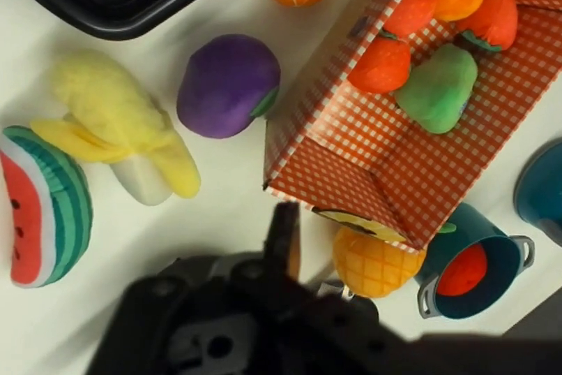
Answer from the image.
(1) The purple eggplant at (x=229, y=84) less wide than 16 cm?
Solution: Yes
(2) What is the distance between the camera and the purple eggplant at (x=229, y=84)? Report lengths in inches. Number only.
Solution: 14.4
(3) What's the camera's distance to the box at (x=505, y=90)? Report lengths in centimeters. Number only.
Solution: 46.6
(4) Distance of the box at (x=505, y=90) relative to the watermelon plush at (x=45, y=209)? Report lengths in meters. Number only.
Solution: 0.388
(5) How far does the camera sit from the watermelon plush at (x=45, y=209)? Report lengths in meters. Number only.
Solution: 0.367
